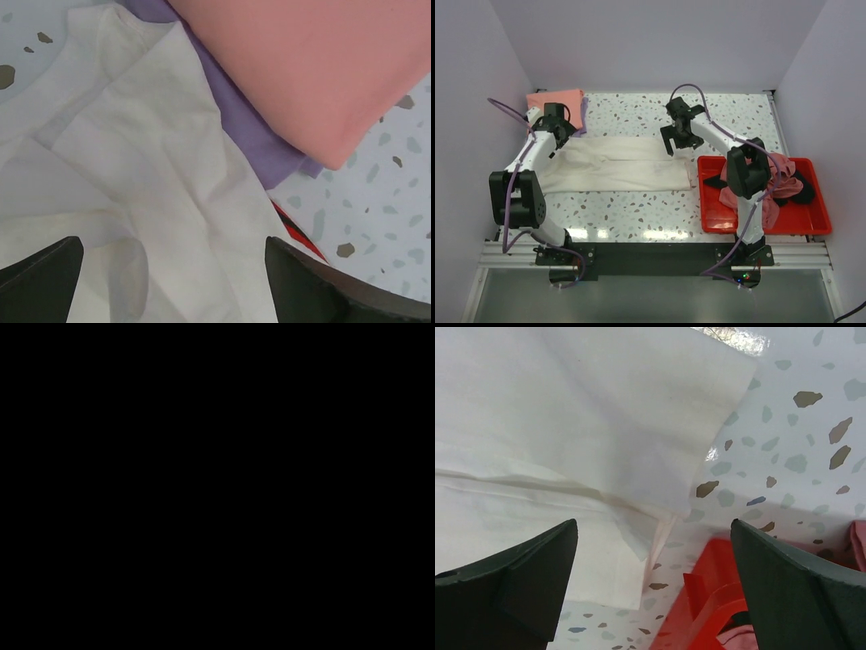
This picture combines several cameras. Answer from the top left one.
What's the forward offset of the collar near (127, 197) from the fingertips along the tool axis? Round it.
roughly 0.08 m
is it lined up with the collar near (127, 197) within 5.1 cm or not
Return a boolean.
false
